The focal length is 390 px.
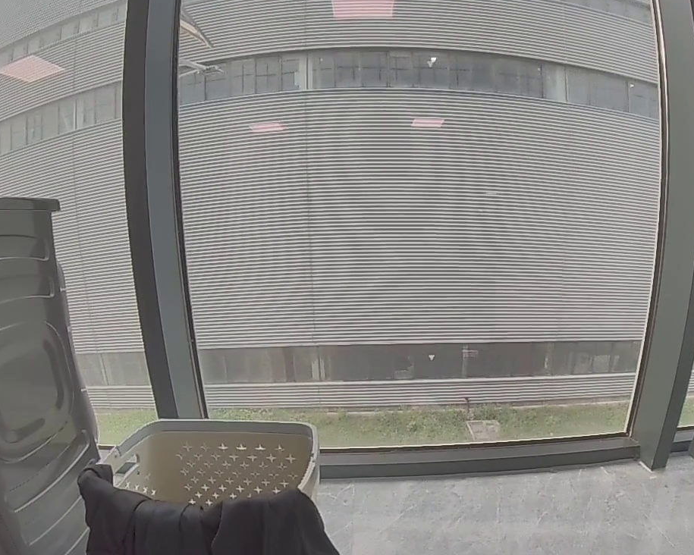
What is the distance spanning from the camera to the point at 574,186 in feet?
3.426

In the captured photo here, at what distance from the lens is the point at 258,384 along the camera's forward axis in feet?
3.780

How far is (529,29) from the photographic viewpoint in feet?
3.264

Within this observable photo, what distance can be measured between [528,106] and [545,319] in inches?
24.26

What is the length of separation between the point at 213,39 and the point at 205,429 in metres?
1.023

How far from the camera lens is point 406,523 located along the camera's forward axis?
85.9 cm

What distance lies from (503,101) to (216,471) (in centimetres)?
117.0

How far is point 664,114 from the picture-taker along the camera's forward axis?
3.261 feet

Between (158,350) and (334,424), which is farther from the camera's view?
(334,424)

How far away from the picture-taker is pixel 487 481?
101.1 centimetres

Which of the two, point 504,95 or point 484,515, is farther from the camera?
point 504,95

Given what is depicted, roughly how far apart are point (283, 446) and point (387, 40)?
1.045 metres

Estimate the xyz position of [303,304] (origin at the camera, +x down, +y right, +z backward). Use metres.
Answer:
(0.074, -0.122, -1.116)

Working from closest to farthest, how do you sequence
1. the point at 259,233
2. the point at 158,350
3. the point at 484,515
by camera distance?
the point at 484,515 < the point at 158,350 < the point at 259,233

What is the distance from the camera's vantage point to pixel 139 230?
37.46 inches

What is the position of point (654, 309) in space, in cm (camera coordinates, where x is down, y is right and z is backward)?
(6.0, 97.4, -105.0)

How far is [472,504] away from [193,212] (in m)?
1.125

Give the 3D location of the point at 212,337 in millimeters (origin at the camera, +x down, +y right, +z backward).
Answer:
(167, -400, -1140)

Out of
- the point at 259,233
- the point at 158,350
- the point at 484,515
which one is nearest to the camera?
the point at 484,515

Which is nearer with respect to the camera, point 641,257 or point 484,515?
point 484,515

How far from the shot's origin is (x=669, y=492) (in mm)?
830

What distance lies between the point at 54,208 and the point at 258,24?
0.704 m

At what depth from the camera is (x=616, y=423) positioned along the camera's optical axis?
111.6 cm
